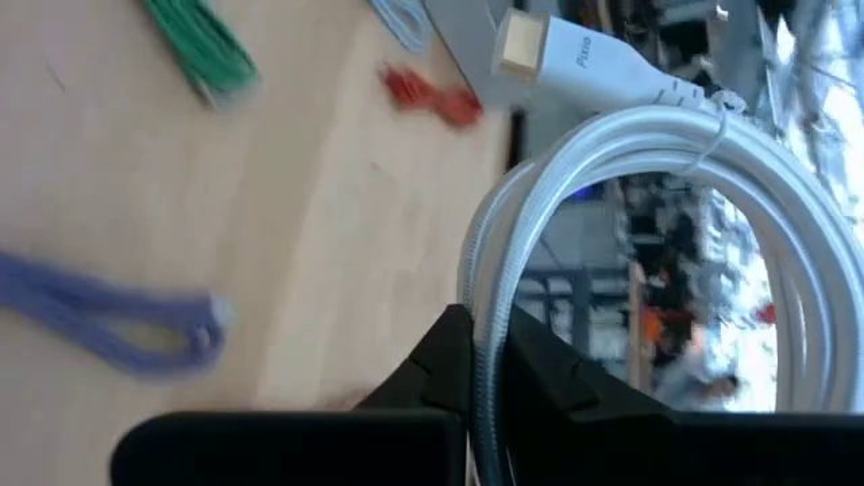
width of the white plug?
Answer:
approx. 19 mm
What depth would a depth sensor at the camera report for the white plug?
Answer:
approx. 108 mm
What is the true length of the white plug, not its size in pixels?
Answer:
approx. 51 mm
